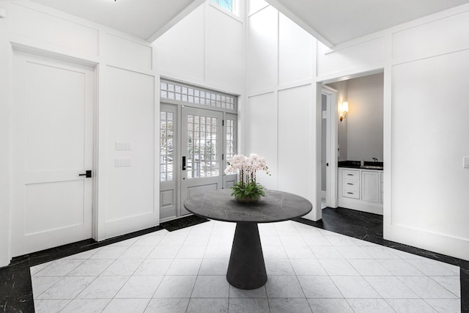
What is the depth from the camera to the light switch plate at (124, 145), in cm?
323.6
